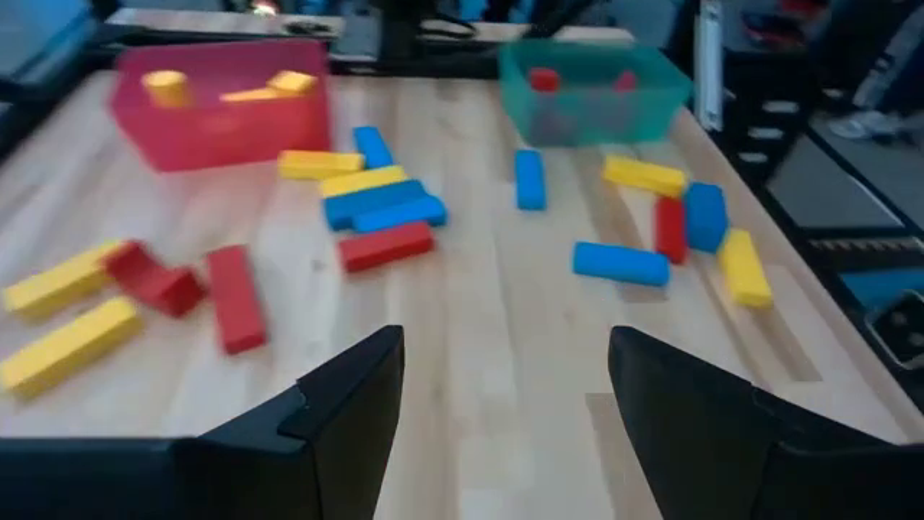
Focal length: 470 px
The axial distance from the jaws to the red block at column 399, row 243 is 10.2 inches.
The lateral offset of the red block at column 399, row 243 from the gripper fingertips is 2.5 inches to the left.
The distance separating the yellow block at column 65, row 351 from the fingertips is 12.5 inches.
In the pointing direction, the distance still to close between the jaws and the blue block at column 624, row 265 is 10.0 inches.
Measured left/right from the fingertips, the blue block at column 624, row 265 sits 4.5 inches to the right.
